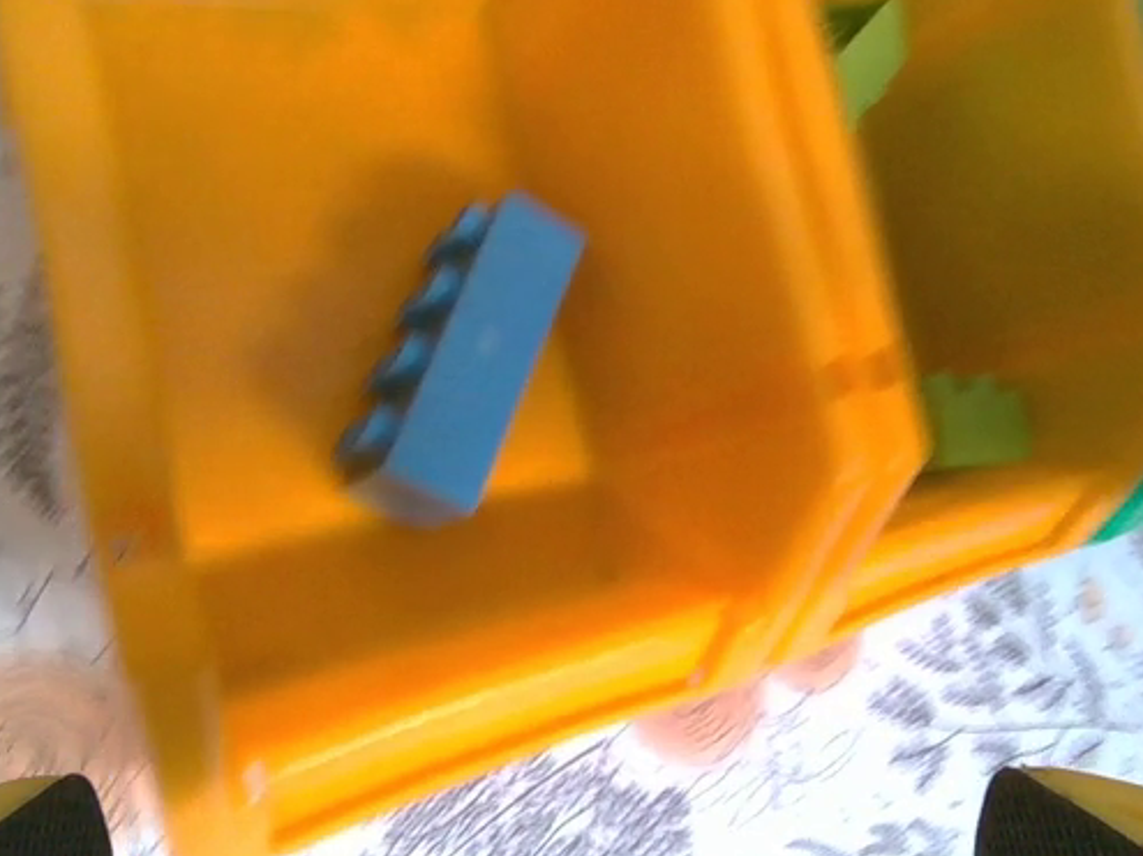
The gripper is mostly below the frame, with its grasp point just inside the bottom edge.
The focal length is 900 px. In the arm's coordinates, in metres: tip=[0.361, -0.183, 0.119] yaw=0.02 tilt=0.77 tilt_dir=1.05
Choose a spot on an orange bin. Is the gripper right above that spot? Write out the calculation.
Orange bin: pixel (255, 116)
Going straight down, the gripper lands at: (374, 760)
Gap right in the picture ≈ -0.019 m
Gap up in the picture ≈ 0.130 m
Picture right, in the arm's axes = (cos(yaw), sin(yaw)) = (cos(0.02), sin(0.02)) = (1.000, 0.020)
Picture up, in the arm's axes = (-sin(yaw), cos(yaw)) = (-0.020, 1.000)
Move = gap right * picture right + gap up * picture up = -0.019 * (1.000, 0.020) + 0.130 * (-0.020, 1.000) = (-0.022, 0.130) m
Goal = tip + move = (0.361, -0.183) + (-0.022, 0.130) = (0.339, -0.053) m
Distance to move = sqrt((-0.022)^2 + 0.130^2) = 0.132 m
Lined up (within 0.02 m)? 0.132 >= 0.02, so no
